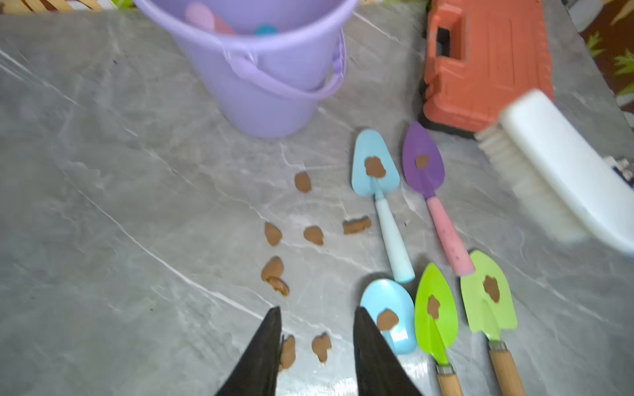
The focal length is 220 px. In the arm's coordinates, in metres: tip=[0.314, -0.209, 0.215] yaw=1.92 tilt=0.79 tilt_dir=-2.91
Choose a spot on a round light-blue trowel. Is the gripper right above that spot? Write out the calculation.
Round light-blue trowel: pixel (384, 295)
Spot straight below the gripper: (297, 290)
Gap right in the image: about 0.109 m
Gap up in the image: about -0.007 m
Image right, in the arm's axes = (cos(yaw), sin(yaw)) = (cos(1.92), sin(1.92)) = (-0.342, 0.940)
Image up, in the arm's axes = (-sin(yaw), cos(yaw)) = (-0.940, -0.342)
Move = gap right * image right + gap up * image up = 0.109 * (-0.342, 0.940) + (-0.007) * (-0.940, -0.342) = (-0.031, 0.105) m
Target = tip + move = (0.314, -0.209) + (-0.031, 0.105) = (0.283, -0.104) m
Length of the move = sqrt((-0.031)^2 + 0.105^2) = 0.109 m
Lined up (within 0.02 m)? 0.109 >= 0.02, so no
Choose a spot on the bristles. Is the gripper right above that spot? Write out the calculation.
Bristles: pixel (507, 161)
Spot straight below the gripper: (297, 290)
Gap right in the image: about 0.120 m
Gap up in the image: about 0.080 m
Image right, in the arm's axes = (cos(yaw), sin(yaw)) = (cos(1.92), sin(1.92)) = (-0.342, 0.940)
Image up, in the arm's axes = (-sin(yaw), cos(yaw)) = (-0.940, -0.342)
Move = gap right * image right + gap up * image up = 0.120 * (-0.342, 0.940) + 0.080 * (-0.940, -0.342) = (-0.116, 0.085) m
Target = tip + move = (0.314, -0.209) + (-0.116, 0.085) = (0.198, -0.124) m
Length of the move = sqrt((-0.116)^2 + 0.085^2) = 0.144 m
Lined up (within 0.02 m)? 0.144 >= 0.02, so no
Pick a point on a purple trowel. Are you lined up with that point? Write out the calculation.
Purple trowel: pixel (425, 181)
Spot straight below the gripper: (297, 290)
Gap right in the image: about 0.189 m
Gap up in the image: about 0.141 m
Image right, in the arm's axes = (cos(yaw), sin(yaw)) = (cos(1.92), sin(1.92)) = (-0.342, 0.940)
Image up, in the arm's axes = (-sin(yaw), cos(yaw)) = (-0.940, -0.342)
Move = gap right * image right + gap up * image up = 0.189 * (-0.342, 0.940) + 0.141 * (-0.940, -0.342) = (-0.197, 0.129) m
Target = tip + move = (0.314, -0.209) + (-0.197, 0.129) = (0.117, -0.080) m
Length of the move = sqrt((-0.197)^2 + 0.129^2) = 0.235 m
Lined up (within 0.02 m)? 0.235 >= 0.02, so no
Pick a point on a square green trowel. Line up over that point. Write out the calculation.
Square green trowel: pixel (497, 314)
Spot straight below the gripper: (297, 290)
Gap right in the image: about 0.266 m
Gap up in the image: about -0.032 m
Image right, in the arm's axes = (cos(yaw), sin(yaw)) = (cos(1.92), sin(1.92)) = (-0.342, 0.940)
Image up, in the arm's axes = (-sin(yaw), cos(yaw)) = (-0.940, -0.342)
Move = gap right * image right + gap up * image up = 0.266 * (-0.342, 0.940) + (-0.032) * (-0.940, -0.342) = (-0.061, 0.261) m
Target = tip + move = (0.314, -0.209) + (-0.061, 0.261) = (0.253, 0.052) m
Length of the move = sqrt((-0.061)^2 + 0.261^2) = 0.268 m
Lined up before moving (within 0.02 m)? 0.268 >= 0.02, so no
